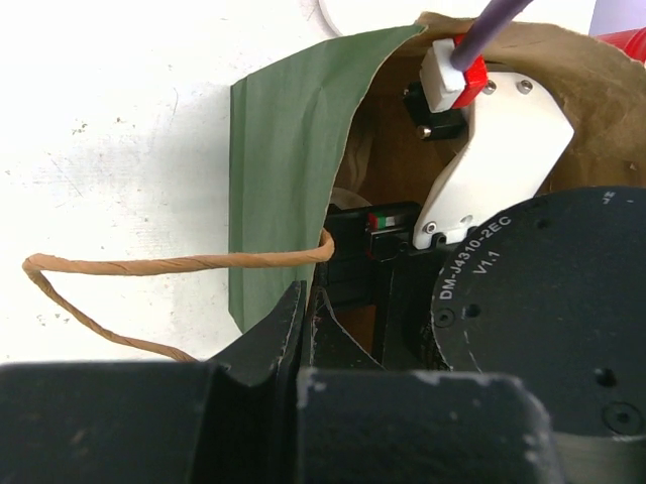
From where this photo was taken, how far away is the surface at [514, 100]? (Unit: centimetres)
Measured from the camera, the surface at [514, 100] is 14.8 cm away.
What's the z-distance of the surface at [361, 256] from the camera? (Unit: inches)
Measured from the camera, the surface at [361, 256] is 7.1 in away.
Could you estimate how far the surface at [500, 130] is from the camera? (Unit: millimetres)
Measured from the camera, the surface at [500, 130] is 144 mm away.
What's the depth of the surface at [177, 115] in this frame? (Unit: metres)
From the lens, the surface at [177, 115] is about 0.318 m away.
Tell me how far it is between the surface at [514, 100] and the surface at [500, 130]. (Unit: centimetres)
The actual distance between the surface at [514, 100] and the surface at [500, 130] is close to 1.4 cm.
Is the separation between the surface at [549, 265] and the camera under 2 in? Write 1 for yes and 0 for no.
0
